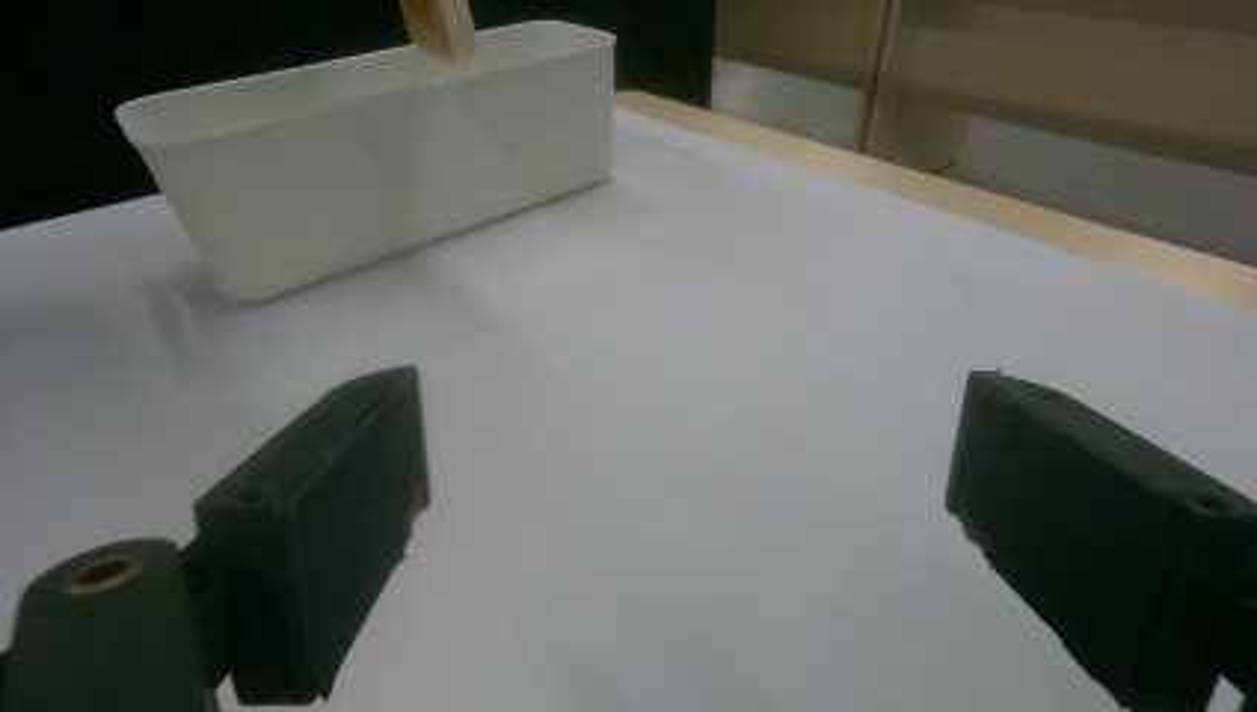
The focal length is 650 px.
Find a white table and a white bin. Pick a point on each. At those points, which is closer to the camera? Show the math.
White table: pixel (712, 369), depth ≈ 29.5 cm
White bin: pixel (369, 140), depth ≈ 34.4 cm
Compare the depths: 29.5 < 34.4
Closer: white table
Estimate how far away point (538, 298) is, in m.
0.348
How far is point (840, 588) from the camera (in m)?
0.206
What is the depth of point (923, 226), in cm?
39.4
